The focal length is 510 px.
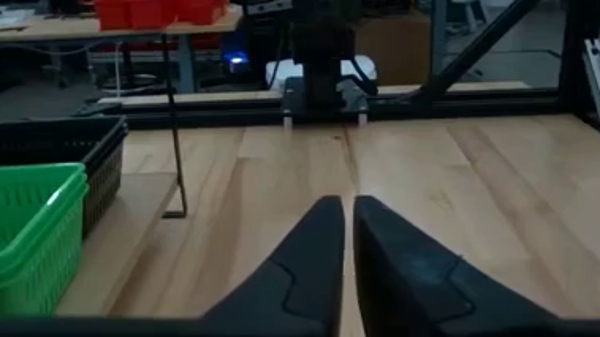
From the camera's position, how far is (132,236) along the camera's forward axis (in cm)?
38.9

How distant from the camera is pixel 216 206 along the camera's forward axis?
0.527 metres

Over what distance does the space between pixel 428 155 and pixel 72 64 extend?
4456mm

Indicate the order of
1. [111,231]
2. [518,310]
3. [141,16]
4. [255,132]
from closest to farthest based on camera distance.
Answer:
[518,310], [111,231], [255,132], [141,16]

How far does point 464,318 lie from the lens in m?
0.060

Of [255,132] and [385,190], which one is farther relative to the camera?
[255,132]

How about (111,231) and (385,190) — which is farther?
(385,190)

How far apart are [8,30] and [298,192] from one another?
7.305 ft

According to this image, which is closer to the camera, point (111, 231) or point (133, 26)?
point (111, 231)

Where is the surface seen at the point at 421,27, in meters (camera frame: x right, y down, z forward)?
(0.581, -0.671, 2.389)

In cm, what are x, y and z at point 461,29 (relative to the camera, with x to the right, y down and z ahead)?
(120.5, -103.7, 373.1)

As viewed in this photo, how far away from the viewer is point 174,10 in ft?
7.359

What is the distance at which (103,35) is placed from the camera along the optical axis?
2135mm

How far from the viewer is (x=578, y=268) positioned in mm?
403

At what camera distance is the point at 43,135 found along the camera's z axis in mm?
432

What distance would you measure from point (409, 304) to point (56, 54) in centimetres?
484.6

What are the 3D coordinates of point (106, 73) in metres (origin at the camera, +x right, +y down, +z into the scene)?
(-1.449, -0.716, 3.835)

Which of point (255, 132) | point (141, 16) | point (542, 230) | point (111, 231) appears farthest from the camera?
point (141, 16)

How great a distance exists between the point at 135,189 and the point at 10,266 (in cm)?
21.2

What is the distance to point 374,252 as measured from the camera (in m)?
0.087

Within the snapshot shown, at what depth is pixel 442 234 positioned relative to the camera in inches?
18.03

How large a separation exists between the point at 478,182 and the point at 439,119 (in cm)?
21.4

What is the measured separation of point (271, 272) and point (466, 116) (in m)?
0.726
